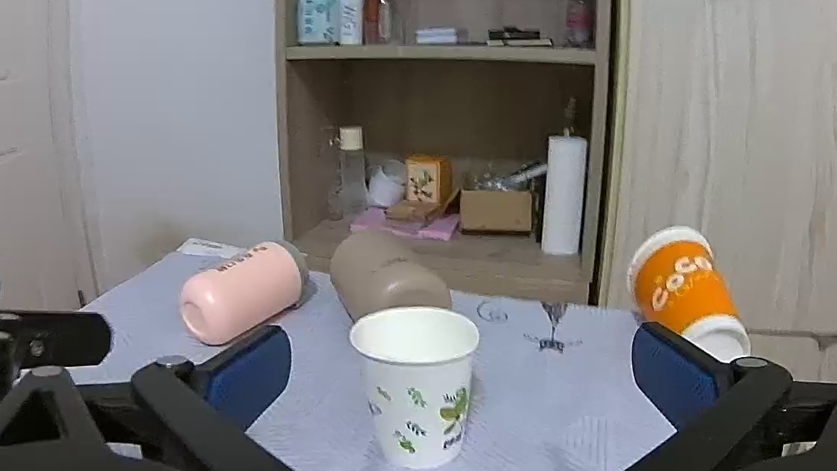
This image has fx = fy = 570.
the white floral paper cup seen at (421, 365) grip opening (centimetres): 5.8
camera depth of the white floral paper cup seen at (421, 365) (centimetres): 28.4
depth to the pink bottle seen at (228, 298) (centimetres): 41.7
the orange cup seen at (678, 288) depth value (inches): 16.6
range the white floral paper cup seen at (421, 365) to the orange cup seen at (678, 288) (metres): 0.236
